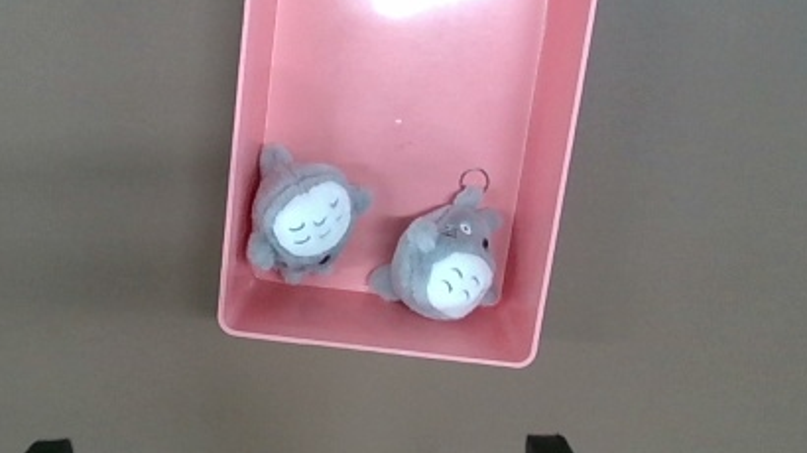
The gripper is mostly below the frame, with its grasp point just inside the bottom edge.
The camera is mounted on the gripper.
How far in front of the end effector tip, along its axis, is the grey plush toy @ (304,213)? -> Estimated 426mm.
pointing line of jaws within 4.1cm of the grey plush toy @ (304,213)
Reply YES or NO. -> YES
